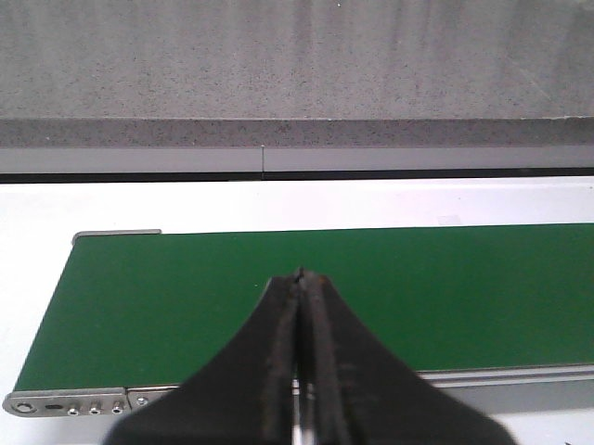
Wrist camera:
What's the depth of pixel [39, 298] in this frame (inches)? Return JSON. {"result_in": 17.6}
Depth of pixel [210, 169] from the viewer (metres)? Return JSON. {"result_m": 0.592}
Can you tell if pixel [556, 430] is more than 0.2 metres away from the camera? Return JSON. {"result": true}
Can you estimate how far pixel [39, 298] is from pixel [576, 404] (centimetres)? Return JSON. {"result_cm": 49.3}
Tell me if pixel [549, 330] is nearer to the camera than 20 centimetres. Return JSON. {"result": false}
